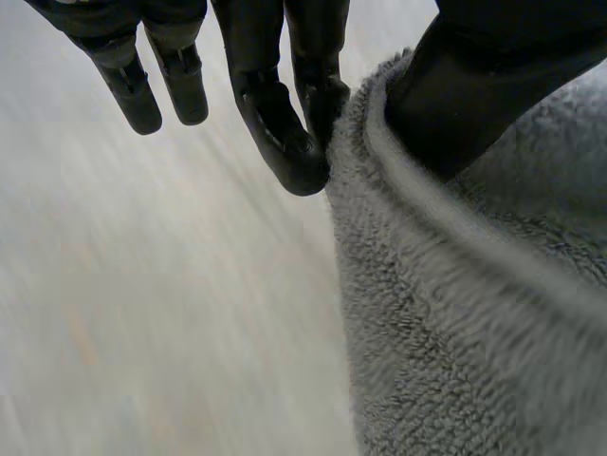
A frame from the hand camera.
Q: Tell me how far into the scene point <236, 347> sits, measured from the camera. Give it in cm. A rough figure will do. Just the number.
A: 56
Q: How far from point <299, 269> is point <300, 348>? Give it in cm. A rough figure will do. Just the number.
A: 12
Q: Looking at this photo, what's the depth of point <70, 214>? Give it in cm. A rough figure will do. Just the number.
A: 63
Q: closer one? point <340, 374> / point <99, 96>
A: point <340, 374>
Q: Please estimate how far point <70, 214> lies from point <281, 188>. Give it in cm. A rough figure will do. Just the number.
A: 36
Q: Compute the depth of point <299, 269> in camera coordinates. Give it in cm. A rough figure will do. Just the number.
A: 61
